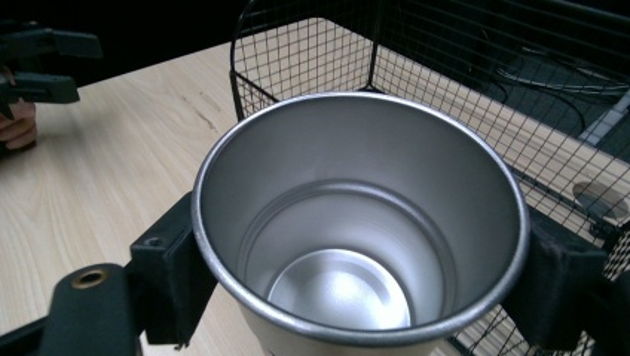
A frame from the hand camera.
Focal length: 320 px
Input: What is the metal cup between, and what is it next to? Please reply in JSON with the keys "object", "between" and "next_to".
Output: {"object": "metal cup", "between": "black gripper jaws", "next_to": "black wire mesh basket"}
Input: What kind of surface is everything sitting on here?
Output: A light wooden tabletop
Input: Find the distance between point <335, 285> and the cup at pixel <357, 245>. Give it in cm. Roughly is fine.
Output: I get 2 centimeters.
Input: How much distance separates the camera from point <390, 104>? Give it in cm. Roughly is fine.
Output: I'd estimate 9 centimeters.
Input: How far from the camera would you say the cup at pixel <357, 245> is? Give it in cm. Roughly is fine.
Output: Roughly 13 centimeters.
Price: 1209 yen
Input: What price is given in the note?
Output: The price given is 1209 yen.
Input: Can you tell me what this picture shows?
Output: A black gripper holds an empty metal cup above a light wooden table, with a black wire mesh basket behind it and part of another black gripper at the left.
